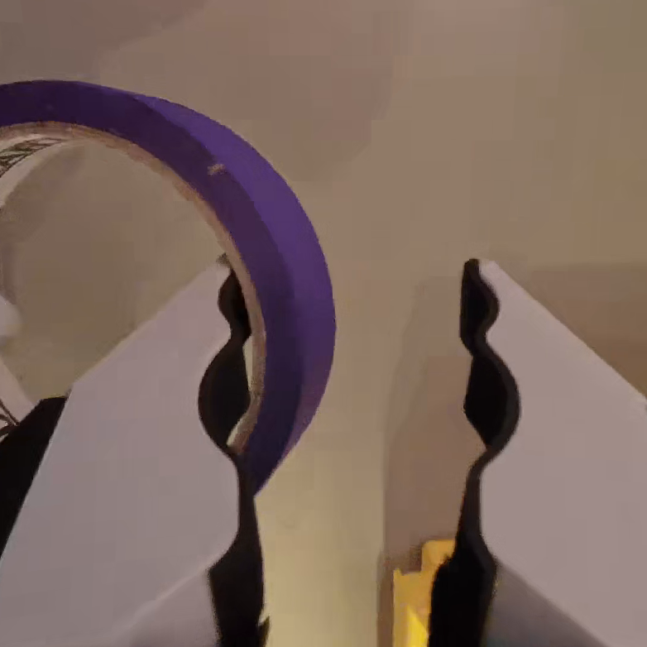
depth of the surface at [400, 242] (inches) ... 10.4
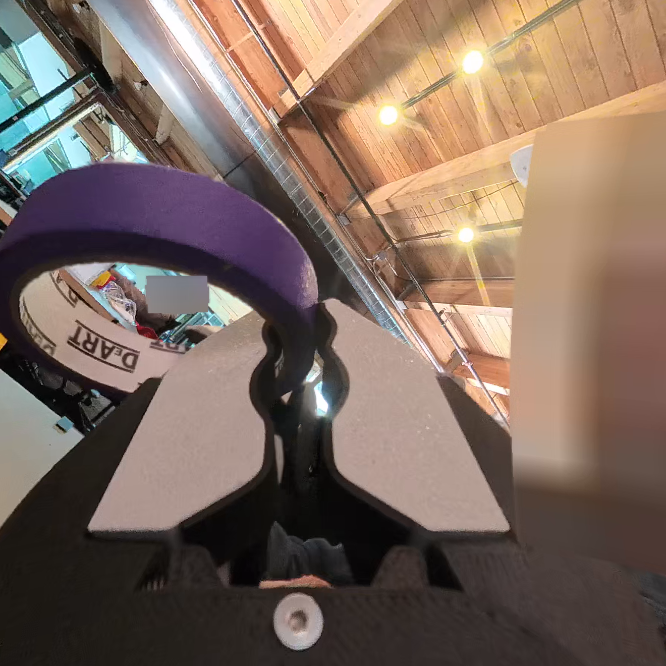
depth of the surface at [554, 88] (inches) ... 100.4
